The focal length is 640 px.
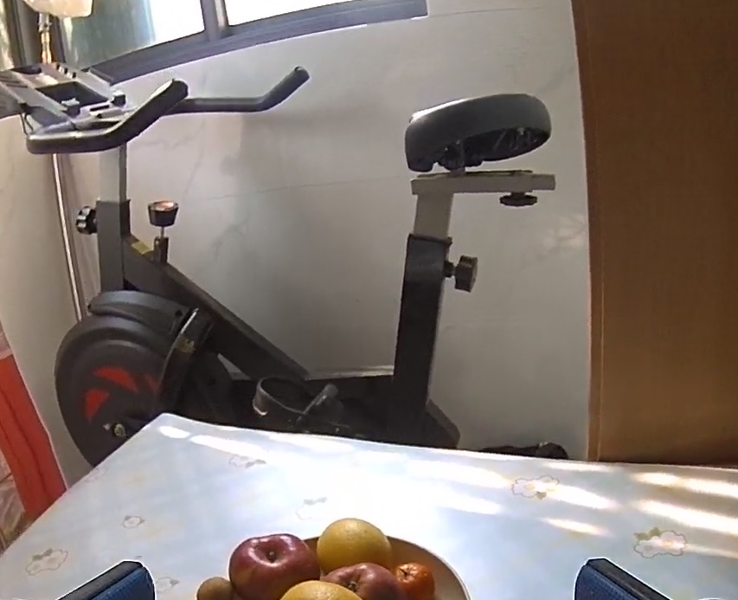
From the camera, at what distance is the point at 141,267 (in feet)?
3.717

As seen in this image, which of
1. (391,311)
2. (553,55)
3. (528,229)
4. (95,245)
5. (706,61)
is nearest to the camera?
(706,61)

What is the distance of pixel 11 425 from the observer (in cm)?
92.6

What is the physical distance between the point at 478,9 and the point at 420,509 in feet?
2.914

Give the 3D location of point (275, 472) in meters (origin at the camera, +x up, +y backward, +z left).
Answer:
(-0.178, -0.653, 0.098)

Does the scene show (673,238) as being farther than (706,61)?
Yes

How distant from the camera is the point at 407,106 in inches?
46.27

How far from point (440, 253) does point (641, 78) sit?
1.607 feet

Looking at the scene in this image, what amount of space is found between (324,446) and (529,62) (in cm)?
77.4

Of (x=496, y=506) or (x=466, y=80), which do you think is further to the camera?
(x=466, y=80)

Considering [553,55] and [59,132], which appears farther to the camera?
[553,55]

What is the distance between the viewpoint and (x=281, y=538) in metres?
0.454

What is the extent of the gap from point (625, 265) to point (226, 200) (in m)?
0.985

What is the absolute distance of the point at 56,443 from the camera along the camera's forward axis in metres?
1.343

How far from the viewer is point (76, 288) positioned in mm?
1463

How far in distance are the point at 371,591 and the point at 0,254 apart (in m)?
1.234

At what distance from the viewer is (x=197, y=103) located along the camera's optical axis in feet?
4.005

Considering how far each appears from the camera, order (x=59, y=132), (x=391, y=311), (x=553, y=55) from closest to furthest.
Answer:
(x=59, y=132)
(x=553, y=55)
(x=391, y=311)

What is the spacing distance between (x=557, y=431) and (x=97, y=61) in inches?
57.05

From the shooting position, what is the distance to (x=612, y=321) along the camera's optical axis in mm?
575

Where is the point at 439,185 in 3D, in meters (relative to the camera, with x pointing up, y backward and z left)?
(0.165, -0.913, -0.099)

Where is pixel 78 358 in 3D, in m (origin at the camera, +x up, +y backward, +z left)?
(-0.102, -1.231, 0.595)

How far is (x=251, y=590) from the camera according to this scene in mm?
420
